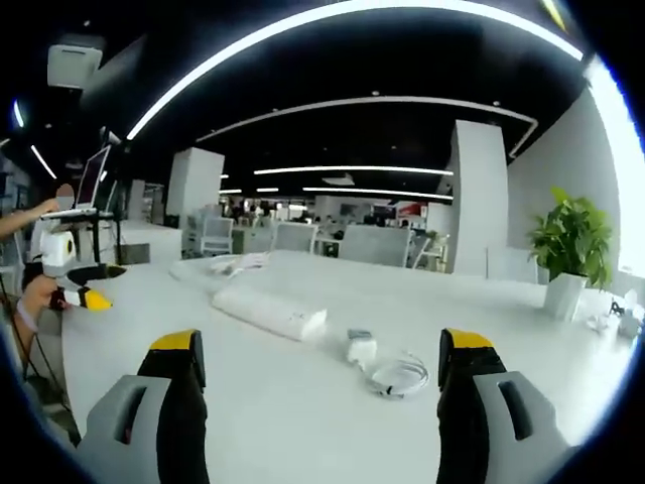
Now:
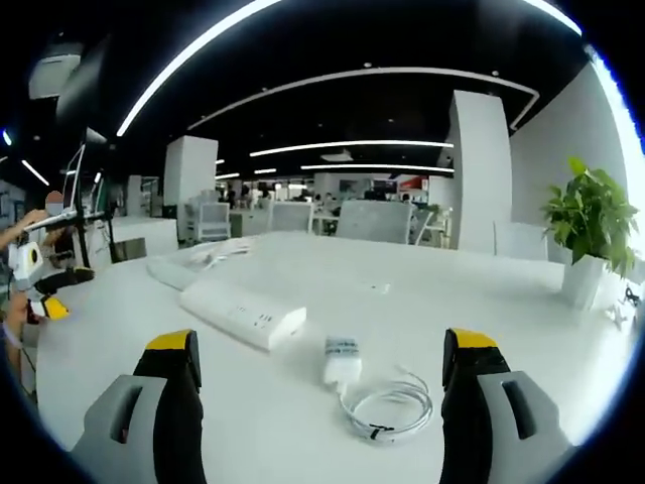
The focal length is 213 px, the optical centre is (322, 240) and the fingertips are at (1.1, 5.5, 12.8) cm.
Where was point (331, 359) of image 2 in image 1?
[354, 342]
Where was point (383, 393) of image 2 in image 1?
[393, 367]
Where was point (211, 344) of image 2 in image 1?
[246, 337]
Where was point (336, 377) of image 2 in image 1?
[356, 356]
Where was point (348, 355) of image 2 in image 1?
[366, 339]
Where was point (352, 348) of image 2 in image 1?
[369, 335]
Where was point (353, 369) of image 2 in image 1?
[370, 349]
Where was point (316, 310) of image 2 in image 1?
[336, 312]
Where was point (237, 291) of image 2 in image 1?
[266, 296]
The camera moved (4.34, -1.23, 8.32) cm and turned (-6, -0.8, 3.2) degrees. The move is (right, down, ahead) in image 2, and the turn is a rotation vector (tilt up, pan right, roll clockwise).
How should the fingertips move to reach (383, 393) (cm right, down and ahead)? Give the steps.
Same point in image 1: (393, 367)
Lens distortion: too large to triangulate
Depth ~ 16.2 cm
Right of the camera ~ 6.0 cm
Down from the camera ~ 15.0 cm
From the fingertips = (right, down, depth) - fingertips = (6.0, 15.0, 16.2) - (1.1, 5.5, 12.8) = (4.9, 9.5, 3.4) cm
Between the fingers? no
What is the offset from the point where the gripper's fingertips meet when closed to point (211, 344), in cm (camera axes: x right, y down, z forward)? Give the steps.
Same point in image 1: (246, 337)
Lens distortion: too large to triangulate
Depth ~ 22.8 cm
Right of the camera ~ -14.6 cm
Down from the camera ~ 13.7 cm
From the fingertips = (right, down, depth) - fingertips = (-14.6, 13.7, 22.8) - (1.1, 5.5, 12.8) = (-15.7, 8.2, 10.0) cm
Between the fingers? no
